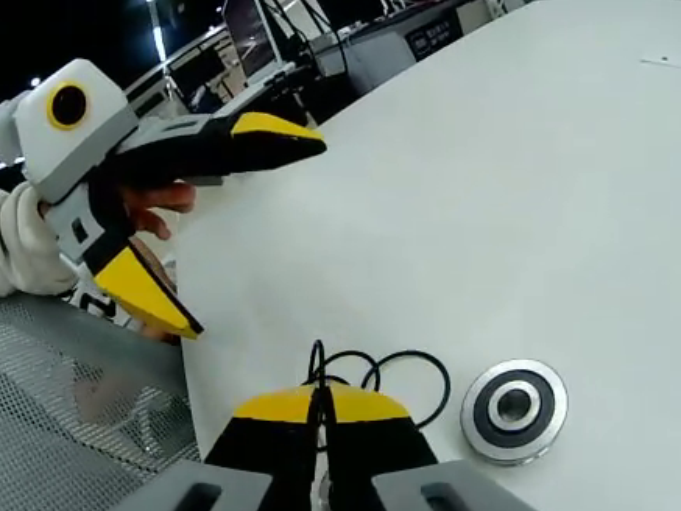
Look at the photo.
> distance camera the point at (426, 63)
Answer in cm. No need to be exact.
55 cm
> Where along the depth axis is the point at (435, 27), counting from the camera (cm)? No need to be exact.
168 cm
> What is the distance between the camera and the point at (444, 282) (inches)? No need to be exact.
7 in
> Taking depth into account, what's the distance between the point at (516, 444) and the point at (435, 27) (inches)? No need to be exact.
89 in
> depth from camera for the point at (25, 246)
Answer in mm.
155 mm
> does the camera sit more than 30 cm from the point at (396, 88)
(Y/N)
Y
